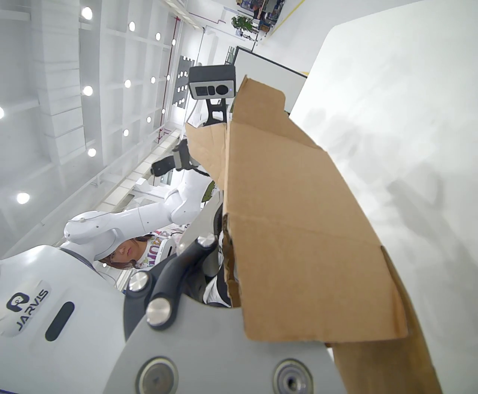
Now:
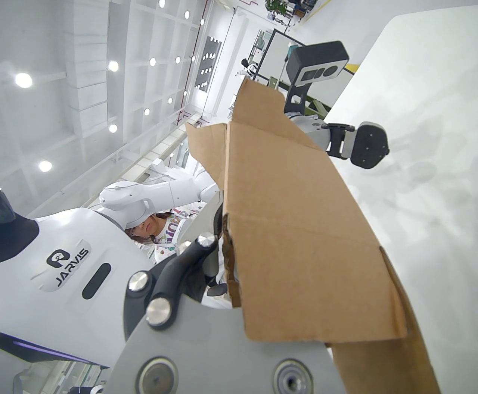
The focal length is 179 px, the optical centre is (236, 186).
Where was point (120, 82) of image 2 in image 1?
[95, 106]
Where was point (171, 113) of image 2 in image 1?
[151, 132]
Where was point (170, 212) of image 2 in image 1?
[150, 234]
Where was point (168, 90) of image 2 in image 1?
[146, 109]
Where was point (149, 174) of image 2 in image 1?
[133, 195]
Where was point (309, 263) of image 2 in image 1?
on the gripper
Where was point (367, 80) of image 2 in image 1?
[315, 90]
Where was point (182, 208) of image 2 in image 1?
[161, 229]
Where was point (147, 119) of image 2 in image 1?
[127, 139]
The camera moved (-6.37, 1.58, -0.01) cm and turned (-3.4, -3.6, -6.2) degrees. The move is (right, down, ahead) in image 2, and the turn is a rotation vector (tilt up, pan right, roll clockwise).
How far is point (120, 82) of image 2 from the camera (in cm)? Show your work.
In image 1: (95, 106)
Lens distortion: too large to triangulate
Depth by eye ≈ 413.2 cm
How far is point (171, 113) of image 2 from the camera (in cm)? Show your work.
In image 1: (151, 132)
Lens distortion: small
With the camera's turn undone = (151, 132) rotated by (3.4, 3.6, 6.2) degrees = (170, 114)
Shift in x = 170 - 171 = -1 px, too small to triangulate
Depth by eye ≈ 622.0 cm
